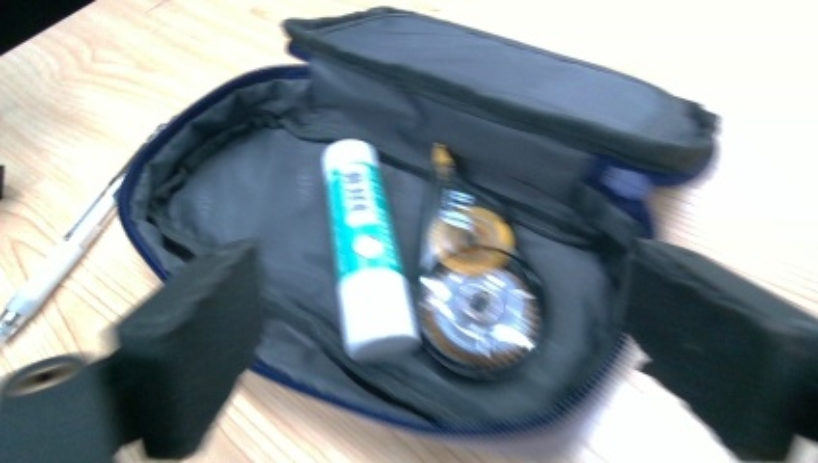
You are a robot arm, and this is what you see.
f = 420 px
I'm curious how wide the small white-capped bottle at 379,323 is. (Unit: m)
0.023 metres

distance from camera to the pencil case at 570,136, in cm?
15.4 centimetres

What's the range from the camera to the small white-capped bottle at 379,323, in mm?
142 millimetres

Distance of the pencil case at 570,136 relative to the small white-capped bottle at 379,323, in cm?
9.7 centimetres

